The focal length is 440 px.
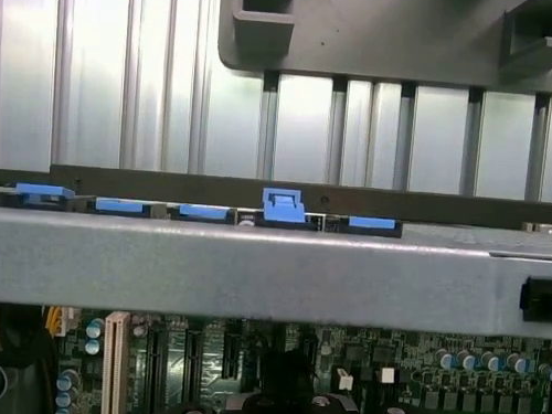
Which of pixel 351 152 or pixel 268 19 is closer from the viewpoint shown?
pixel 268 19

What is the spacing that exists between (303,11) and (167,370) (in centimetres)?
21.1

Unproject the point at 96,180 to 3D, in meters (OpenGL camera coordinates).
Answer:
(-0.097, 0.014, -0.231)

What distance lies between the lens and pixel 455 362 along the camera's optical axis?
23.9 cm

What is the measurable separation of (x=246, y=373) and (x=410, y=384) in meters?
0.091

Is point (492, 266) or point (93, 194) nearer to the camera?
point (492, 266)

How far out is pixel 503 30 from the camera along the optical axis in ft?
0.823

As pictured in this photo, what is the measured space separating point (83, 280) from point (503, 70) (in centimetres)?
25.5

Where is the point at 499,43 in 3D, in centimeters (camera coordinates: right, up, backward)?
(12.6, 9.2, -25.3)

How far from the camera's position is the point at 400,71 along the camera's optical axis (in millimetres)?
250

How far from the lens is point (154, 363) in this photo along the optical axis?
0.230 metres

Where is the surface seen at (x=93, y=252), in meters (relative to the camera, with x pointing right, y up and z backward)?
(-0.035, -0.009, -0.081)

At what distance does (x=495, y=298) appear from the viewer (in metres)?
0.086

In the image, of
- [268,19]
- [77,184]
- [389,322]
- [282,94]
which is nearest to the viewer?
[389,322]

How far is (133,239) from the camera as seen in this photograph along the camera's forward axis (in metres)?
0.081

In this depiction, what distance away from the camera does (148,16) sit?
24.4 cm

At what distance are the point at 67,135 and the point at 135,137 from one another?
37mm

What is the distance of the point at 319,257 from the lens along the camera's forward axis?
0.084m

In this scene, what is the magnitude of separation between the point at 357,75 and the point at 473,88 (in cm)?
7.0

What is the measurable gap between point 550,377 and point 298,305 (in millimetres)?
225

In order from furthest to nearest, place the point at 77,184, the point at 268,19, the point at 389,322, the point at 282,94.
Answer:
the point at 282,94
the point at 77,184
the point at 268,19
the point at 389,322

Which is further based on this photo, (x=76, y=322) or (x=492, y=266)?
(x=76, y=322)

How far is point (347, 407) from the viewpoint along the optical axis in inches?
4.08
